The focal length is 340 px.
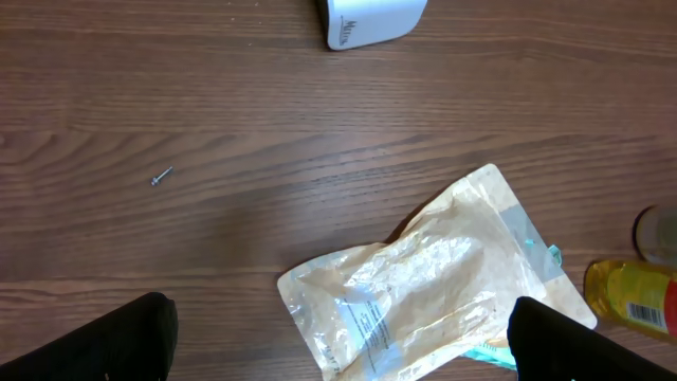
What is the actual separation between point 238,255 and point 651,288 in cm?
35.9

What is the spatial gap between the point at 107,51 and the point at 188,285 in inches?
8.51

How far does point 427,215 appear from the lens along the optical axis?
0.318 metres

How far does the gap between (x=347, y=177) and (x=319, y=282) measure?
0.098m

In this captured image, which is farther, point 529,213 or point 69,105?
point 529,213

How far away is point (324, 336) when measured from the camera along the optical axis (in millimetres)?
285

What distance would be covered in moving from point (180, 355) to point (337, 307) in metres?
0.142

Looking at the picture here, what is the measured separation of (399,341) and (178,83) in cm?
29.0

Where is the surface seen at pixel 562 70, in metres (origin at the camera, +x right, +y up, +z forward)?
(0.237, 0.129, 0.363)

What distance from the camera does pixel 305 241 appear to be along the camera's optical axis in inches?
12.35

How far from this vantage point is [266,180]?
0.311 m

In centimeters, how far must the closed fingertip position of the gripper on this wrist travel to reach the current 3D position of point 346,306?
20.3

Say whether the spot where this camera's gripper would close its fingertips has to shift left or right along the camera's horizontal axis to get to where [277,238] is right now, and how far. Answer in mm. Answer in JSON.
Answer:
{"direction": "left", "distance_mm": 55}

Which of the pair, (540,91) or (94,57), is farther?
(540,91)

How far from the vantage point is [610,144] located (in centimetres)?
36.7

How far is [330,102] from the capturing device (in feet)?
1.063

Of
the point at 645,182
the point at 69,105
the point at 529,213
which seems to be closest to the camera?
the point at 69,105

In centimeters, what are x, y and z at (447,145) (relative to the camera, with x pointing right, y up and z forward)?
(10.7, 4.5, 33.9)

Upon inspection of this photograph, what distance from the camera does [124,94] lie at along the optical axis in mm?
297

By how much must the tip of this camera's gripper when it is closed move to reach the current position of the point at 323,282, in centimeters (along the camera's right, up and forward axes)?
(-1.3, -4.4, 19.8)

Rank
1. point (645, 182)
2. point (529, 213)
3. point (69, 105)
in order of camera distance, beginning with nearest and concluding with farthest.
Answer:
point (69, 105)
point (529, 213)
point (645, 182)

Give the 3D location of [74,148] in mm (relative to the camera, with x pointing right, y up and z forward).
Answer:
(-225, 36, 289)

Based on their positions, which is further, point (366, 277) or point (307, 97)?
point (307, 97)

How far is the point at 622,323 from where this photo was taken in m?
0.320

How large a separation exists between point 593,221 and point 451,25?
25.3 centimetres

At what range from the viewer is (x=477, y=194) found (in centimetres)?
32.2

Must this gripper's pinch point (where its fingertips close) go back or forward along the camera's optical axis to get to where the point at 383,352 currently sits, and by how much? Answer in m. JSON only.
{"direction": "forward", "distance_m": 0.177}
